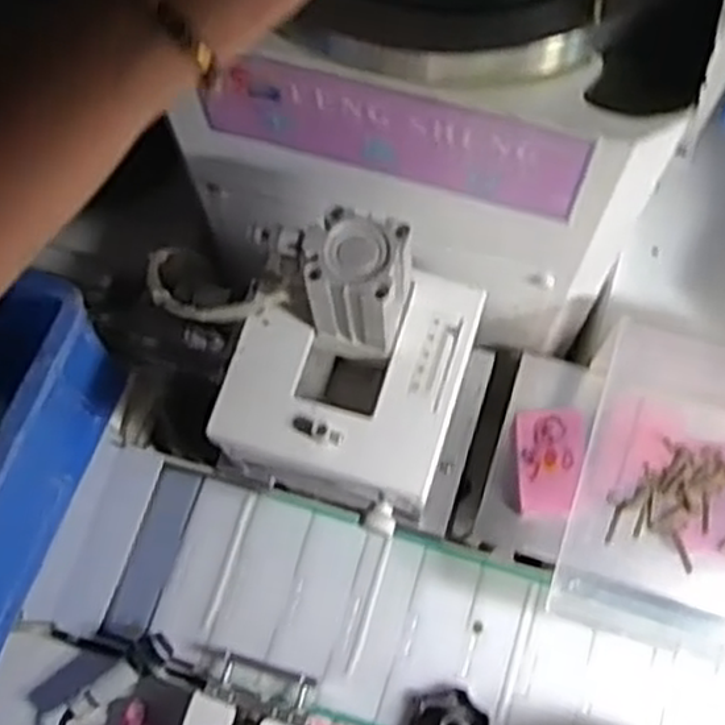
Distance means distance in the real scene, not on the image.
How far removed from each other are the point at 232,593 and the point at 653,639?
26.4 centimetres

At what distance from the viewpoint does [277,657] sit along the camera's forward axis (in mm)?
578

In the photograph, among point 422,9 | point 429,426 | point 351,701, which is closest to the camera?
point 422,9

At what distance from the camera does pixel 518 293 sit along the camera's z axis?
1.876 feet

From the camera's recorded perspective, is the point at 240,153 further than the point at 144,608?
No

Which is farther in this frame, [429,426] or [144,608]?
[144,608]

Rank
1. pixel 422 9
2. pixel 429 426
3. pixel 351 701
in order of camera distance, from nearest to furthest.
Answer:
pixel 422 9 → pixel 429 426 → pixel 351 701

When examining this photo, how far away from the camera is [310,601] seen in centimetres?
58.6

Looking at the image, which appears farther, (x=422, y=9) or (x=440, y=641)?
(x=440, y=641)

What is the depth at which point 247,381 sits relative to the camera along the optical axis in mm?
526

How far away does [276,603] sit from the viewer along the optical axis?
23.09 inches

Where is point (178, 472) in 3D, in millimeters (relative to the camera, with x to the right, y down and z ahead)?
(-126, 76, 638)

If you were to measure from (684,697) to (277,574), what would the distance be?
10.32 inches

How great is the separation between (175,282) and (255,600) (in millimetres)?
221

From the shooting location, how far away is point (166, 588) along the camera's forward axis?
0.595m

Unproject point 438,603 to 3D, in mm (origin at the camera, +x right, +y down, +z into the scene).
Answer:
(48, 152, 584)

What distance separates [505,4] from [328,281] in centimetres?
15.4

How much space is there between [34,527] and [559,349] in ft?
1.241

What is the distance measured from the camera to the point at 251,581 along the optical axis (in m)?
0.591

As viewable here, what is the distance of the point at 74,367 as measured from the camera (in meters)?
0.562

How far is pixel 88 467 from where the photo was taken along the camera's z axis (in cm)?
62.6

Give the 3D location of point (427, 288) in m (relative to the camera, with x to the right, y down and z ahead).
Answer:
(0.037, -0.042, 0.539)

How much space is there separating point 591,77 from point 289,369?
0.723 feet
